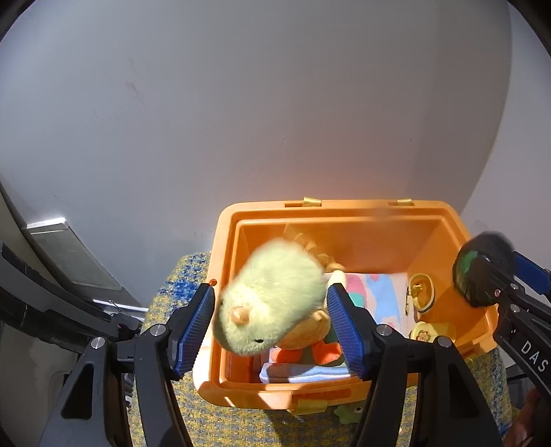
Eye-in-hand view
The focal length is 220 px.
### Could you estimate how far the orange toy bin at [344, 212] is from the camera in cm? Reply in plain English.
Close to 23.5 cm.

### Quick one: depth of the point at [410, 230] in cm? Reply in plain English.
About 24.7 cm from the camera.

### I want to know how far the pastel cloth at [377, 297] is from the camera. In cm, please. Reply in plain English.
Estimated at 28.1 cm.

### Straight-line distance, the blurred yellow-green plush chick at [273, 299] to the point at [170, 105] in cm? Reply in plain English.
Roughly 25.9 cm.

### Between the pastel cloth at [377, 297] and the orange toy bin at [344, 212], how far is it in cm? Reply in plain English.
Roughly 14.4 cm in a straight line.

